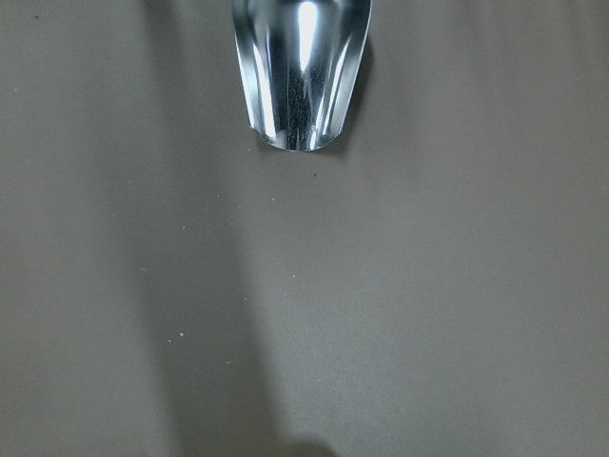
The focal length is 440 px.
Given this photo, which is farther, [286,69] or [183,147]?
[183,147]

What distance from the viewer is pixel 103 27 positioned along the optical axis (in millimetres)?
345

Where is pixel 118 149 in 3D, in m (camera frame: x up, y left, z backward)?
(0.062, 0.149, -0.350)

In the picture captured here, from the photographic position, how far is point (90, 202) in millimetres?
353

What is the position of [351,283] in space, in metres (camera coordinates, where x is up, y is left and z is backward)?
(-0.045, -0.037, -0.354)

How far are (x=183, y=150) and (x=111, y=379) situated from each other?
19.6 cm

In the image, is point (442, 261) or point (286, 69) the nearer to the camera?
point (286, 69)

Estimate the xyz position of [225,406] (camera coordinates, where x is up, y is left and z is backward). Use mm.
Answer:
(-147, 65, -360)

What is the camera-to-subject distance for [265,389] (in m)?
0.359

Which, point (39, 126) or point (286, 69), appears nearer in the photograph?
point (286, 69)

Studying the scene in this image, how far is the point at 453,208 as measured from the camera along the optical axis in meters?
0.349

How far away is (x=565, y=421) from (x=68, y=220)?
1.426ft

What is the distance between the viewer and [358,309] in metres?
0.355

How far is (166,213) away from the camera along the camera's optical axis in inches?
13.88

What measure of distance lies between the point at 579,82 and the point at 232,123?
0.273 metres

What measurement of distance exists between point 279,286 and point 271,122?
129 mm

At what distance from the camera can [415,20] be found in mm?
341

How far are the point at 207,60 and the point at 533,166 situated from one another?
0.269 m

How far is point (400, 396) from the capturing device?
1.173 feet

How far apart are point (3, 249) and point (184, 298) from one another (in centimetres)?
15.2

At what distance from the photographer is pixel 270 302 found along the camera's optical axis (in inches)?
13.99
